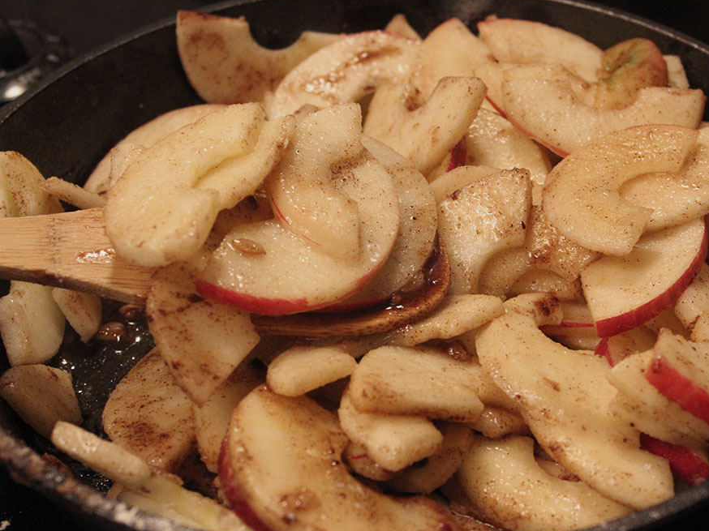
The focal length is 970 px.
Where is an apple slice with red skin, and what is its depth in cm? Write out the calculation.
Position in the image: (299, 264)
Edge pixels: (214, 299), (397, 204)
Apparent span = √((397 - 214)² + (299 - 204)²) = 206 px
True span ≈ 6.3 cm
Depth = focal length · true span / apparent span = 970 · 6.3 / 206 = 29.7 cm
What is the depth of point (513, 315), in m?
0.325
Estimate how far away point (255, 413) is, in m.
0.287
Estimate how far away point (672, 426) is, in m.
0.291
